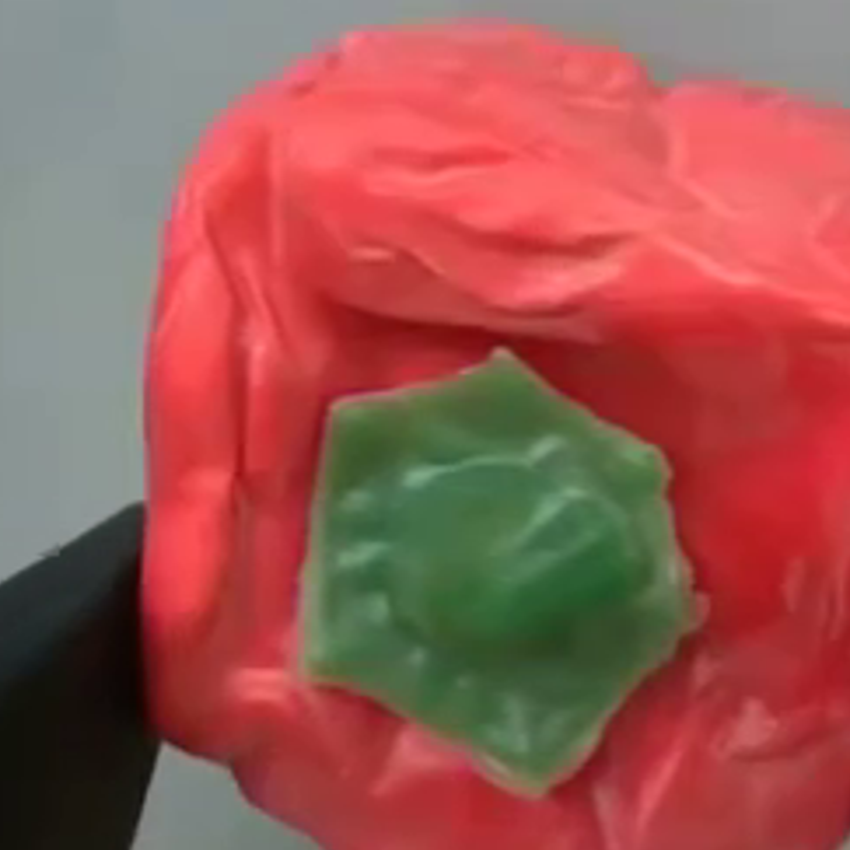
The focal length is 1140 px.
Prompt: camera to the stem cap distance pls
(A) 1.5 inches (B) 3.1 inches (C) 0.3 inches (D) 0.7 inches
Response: (B)

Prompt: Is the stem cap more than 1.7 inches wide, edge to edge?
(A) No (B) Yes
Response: (A)

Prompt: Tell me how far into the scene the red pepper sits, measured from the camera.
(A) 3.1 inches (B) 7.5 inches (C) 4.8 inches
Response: (A)

